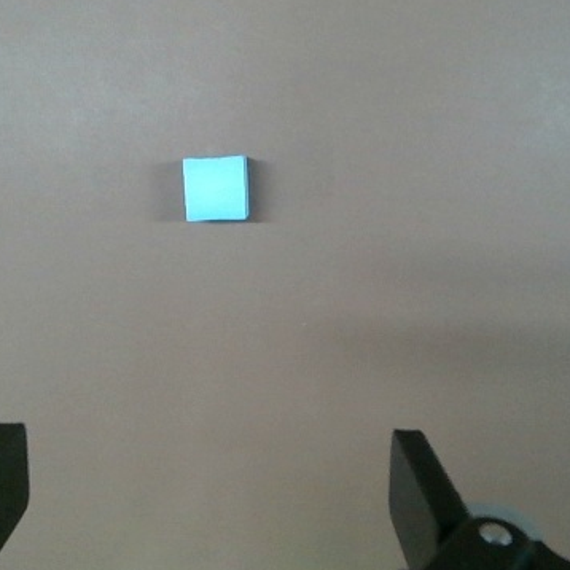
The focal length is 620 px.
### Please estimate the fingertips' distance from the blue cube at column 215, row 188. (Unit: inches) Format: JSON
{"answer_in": 17.5}

